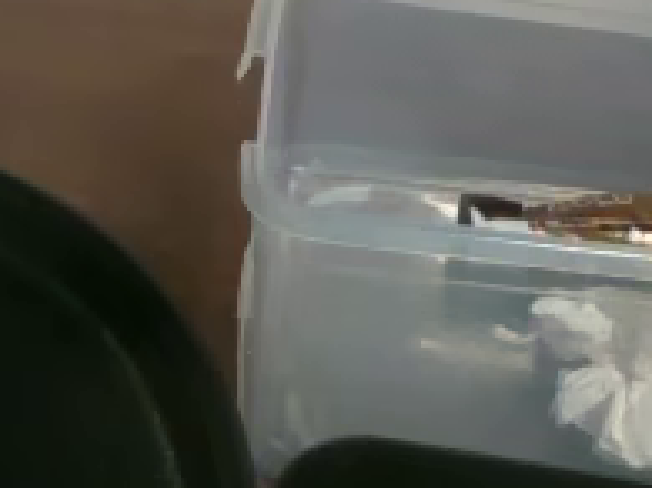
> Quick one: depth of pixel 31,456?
Approximately 31.5 cm.
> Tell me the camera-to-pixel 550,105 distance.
Approximately 42.9 cm.
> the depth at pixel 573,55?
Approximately 41.1 cm.
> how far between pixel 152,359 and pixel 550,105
Approximately 19.0 cm.
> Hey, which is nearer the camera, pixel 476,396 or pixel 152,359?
Pixel 476,396.
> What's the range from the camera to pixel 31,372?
Approximately 34.0 cm.
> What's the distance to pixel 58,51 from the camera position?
Approximately 51.8 cm.
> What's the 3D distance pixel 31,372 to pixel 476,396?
Approximately 13.9 cm.
